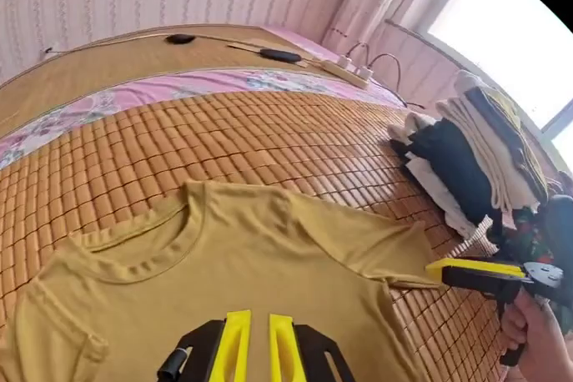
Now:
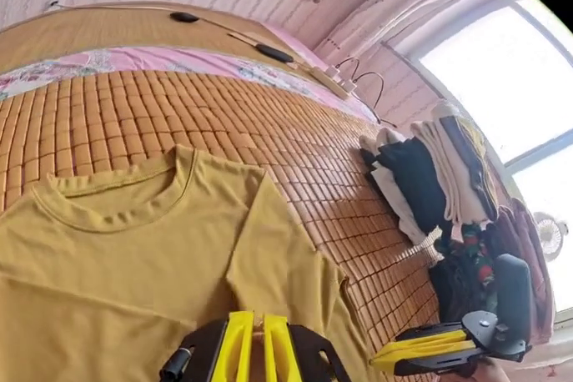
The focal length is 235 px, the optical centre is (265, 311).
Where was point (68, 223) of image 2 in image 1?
[98, 278]
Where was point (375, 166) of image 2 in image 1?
[409, 157]
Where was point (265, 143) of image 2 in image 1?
[285, 157]
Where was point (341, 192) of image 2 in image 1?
[376, 193]
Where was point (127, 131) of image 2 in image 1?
[141, 173]
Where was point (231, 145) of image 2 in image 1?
[248, 167]
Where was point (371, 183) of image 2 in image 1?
[408, 176]
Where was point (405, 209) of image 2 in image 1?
[449, 201]
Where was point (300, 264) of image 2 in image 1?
[338, 285]
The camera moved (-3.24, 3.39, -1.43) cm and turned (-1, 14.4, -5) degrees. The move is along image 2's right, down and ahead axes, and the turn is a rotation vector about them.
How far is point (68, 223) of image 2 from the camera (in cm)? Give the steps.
Match in image 1: (98, 278)
Lens distortion: too large to triangulate
Estimated depth: about 19.7 cm
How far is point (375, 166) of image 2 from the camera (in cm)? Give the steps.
Match in image 1: (409, 157)
Lens distortion: too large to triangulate
Estimated depth: about 52.1 cm
